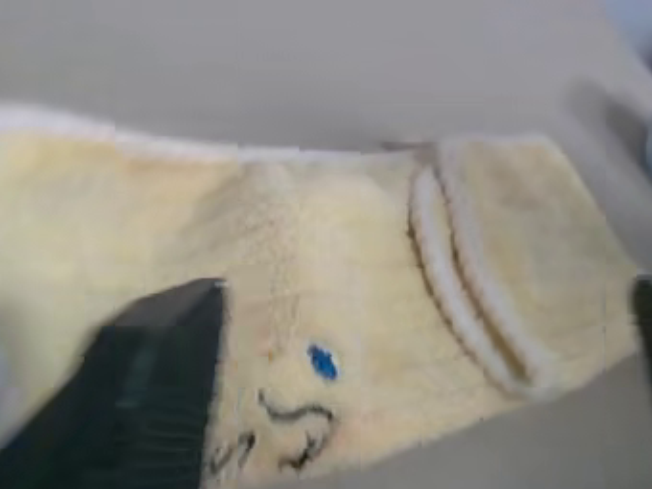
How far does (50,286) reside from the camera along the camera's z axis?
16.2 cm

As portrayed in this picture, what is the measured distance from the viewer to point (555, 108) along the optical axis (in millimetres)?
514

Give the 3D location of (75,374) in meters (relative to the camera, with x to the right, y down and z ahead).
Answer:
(-0.024, 0.013, 0.075)

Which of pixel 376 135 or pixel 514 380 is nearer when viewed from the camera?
pixel 514 380

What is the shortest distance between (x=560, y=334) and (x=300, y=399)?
0.493 ft

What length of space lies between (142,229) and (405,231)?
0.106 m

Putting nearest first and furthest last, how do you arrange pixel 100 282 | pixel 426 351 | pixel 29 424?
1. pixel 29 424
2. pixel 100 282
3. pixel 426 351

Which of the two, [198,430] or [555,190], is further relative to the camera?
[555,190]

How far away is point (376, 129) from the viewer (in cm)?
34.3

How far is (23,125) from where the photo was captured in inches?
7.21

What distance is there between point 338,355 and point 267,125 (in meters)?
0.120

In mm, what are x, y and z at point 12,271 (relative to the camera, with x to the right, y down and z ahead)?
(-64, 6, 158)

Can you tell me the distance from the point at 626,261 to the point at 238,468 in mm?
282

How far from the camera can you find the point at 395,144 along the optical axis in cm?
34.3

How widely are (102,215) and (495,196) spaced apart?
0.192m

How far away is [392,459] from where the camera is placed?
0.217m

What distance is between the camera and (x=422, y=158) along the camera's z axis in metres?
0.320

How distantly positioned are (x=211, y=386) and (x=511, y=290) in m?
0.207

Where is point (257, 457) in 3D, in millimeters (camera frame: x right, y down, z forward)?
(-16, 50, 177)

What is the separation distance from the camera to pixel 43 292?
159 mm

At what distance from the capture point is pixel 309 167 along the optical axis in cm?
26.4

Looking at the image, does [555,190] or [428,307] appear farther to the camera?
[555,190]

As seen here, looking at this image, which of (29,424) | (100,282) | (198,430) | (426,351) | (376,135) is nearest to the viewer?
(29,424)
